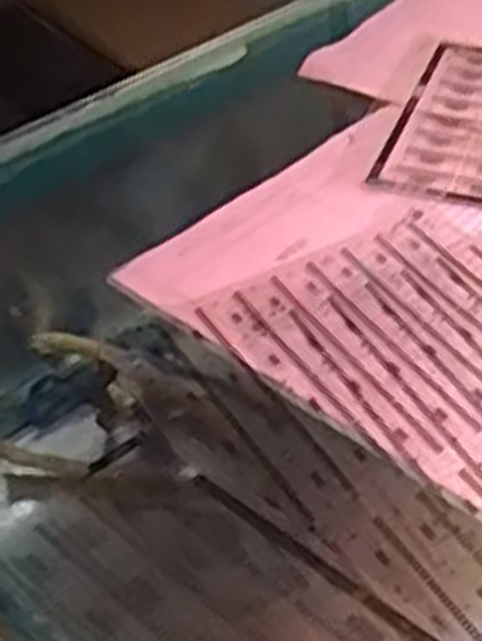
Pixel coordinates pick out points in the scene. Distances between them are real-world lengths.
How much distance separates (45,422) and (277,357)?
254 millimetres

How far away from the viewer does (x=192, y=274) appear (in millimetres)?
438

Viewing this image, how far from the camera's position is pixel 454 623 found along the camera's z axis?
1.020 ft

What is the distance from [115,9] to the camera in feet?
3.968

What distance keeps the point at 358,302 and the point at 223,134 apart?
26.7 cm

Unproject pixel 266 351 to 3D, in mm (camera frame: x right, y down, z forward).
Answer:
(10, 12, 406)

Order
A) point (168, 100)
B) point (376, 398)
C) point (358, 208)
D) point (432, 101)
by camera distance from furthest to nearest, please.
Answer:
point (168, 100) → point (432, 101) → point (358, 208) → point (376, 398)

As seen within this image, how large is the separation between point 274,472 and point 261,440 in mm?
16

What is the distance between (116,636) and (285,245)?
195 mm

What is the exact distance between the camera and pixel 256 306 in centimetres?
42.5

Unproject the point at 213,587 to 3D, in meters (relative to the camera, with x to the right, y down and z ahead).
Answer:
(-0.008, 0.081, 0.321)

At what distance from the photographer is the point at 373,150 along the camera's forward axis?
0.499 m

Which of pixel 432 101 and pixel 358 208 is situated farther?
pixel 432 101

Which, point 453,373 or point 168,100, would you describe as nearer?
point 453,373

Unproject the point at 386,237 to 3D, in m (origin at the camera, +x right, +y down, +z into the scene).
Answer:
(0.063, -0.036, 0.452)

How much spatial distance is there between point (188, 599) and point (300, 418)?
85mm

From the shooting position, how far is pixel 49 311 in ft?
2.193

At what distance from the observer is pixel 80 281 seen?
672mm

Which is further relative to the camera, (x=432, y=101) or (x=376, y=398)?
(x=432, y=101)

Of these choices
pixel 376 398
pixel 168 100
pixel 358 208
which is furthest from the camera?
pixel 168 100

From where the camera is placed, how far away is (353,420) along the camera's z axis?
0.373m

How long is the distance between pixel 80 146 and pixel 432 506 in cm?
30.0

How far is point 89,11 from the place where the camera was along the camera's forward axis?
1.243 metres
